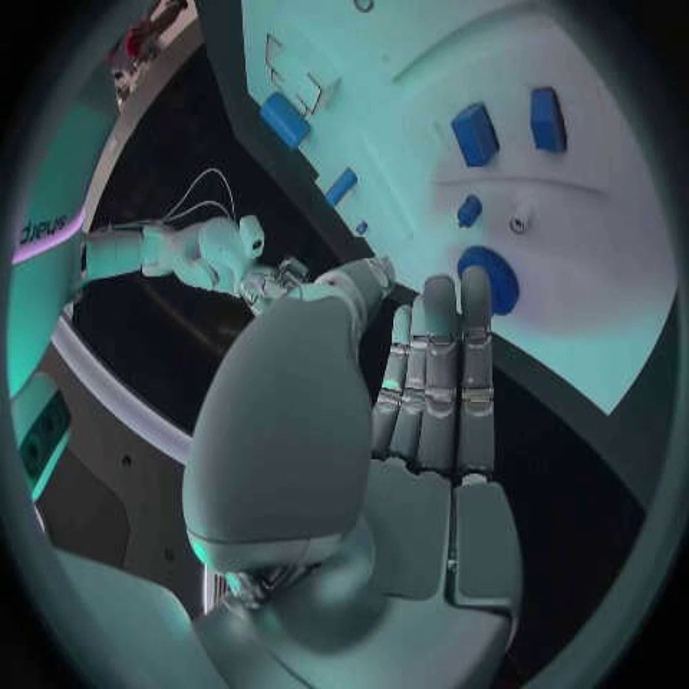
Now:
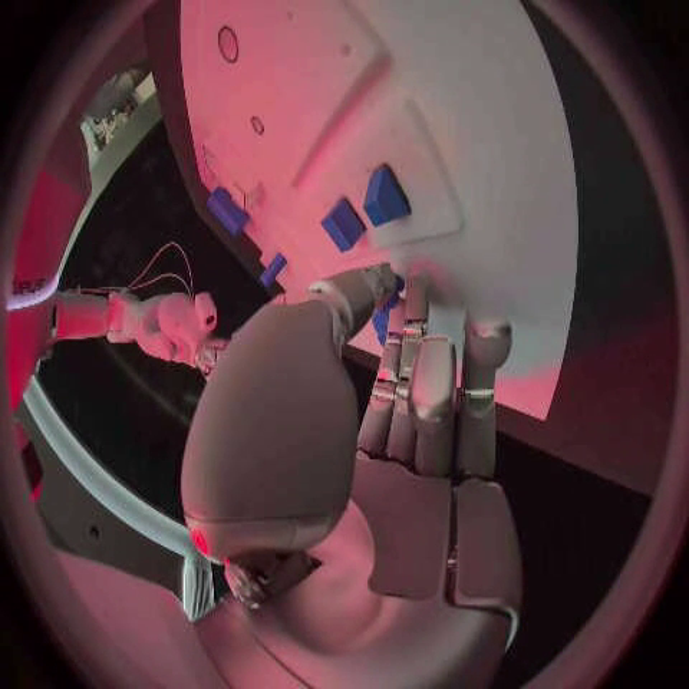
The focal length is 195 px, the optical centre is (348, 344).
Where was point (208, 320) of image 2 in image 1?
[255, 246]
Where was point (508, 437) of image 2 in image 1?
[560, 420]
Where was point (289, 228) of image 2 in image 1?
[371, 138]
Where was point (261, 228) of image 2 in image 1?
[327, 140]
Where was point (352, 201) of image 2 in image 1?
[491, 112]
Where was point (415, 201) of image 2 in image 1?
[574, 141]
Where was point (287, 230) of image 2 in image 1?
[368, 140]
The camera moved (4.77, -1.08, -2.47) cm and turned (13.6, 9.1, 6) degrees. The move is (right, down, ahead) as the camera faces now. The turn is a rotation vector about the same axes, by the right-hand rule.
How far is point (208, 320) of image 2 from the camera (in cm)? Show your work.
In image 1: (255, 246)
Lens distortion: too large to triangulate
Estimated depth: about 33.0 cm
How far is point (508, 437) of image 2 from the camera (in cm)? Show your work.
In image 1: (560, 420)
Lens distortion: too large to triangulate
Estimated depth: about 22.5 cm
